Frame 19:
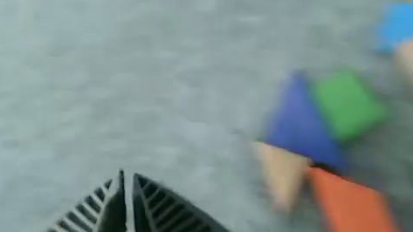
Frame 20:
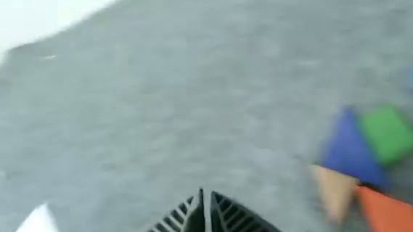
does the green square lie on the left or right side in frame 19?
right
